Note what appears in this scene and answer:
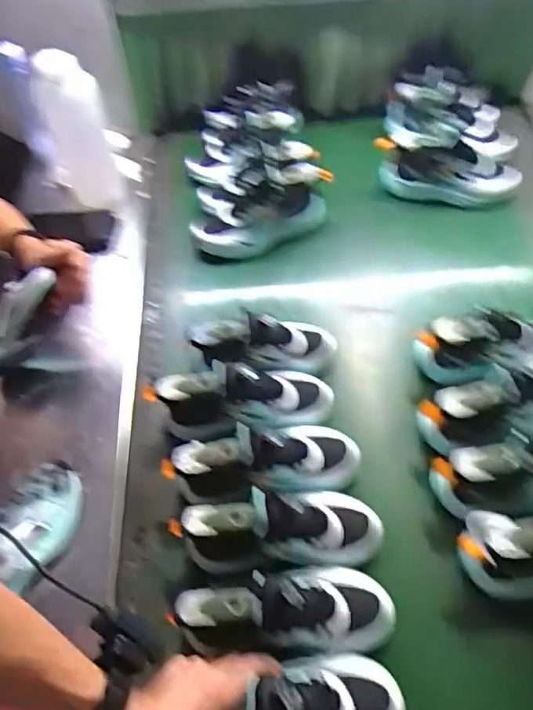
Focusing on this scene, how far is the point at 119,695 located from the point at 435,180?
91.4 centimetres

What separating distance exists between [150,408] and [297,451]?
0.713 feet

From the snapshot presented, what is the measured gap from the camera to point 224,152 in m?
1.078

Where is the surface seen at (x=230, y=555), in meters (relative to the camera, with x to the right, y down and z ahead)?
(-0.042, 0.238, 0.665)

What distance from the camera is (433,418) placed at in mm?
715

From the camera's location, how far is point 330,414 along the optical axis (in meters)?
0.796

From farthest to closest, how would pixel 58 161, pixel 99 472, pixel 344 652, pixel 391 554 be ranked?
pixel 58 161
pixel 99 472
pixel 391 554
pixel 344 652

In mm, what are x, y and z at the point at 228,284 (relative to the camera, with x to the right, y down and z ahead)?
(-67, -125, 984)

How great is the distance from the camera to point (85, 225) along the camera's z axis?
101.5 centimetres

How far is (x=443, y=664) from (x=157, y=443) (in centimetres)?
44.1

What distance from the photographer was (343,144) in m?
1.025

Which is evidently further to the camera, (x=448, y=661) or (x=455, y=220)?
(x=455, y=220)

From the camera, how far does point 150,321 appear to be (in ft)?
2.971

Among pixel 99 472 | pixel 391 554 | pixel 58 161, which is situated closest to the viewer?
pixel 391 554

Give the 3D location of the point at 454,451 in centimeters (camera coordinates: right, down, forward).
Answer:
(22.4, 11.5, 66.6)

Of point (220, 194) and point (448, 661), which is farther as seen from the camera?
point (220, 194)

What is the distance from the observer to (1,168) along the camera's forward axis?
3.375ft

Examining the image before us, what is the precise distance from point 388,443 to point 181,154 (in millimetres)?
709

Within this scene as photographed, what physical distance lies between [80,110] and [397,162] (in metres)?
0.561

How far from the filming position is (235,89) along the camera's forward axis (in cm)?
112.6

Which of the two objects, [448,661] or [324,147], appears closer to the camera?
[448,661]

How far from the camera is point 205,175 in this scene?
42.36 inches

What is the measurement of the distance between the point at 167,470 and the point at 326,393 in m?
0.255
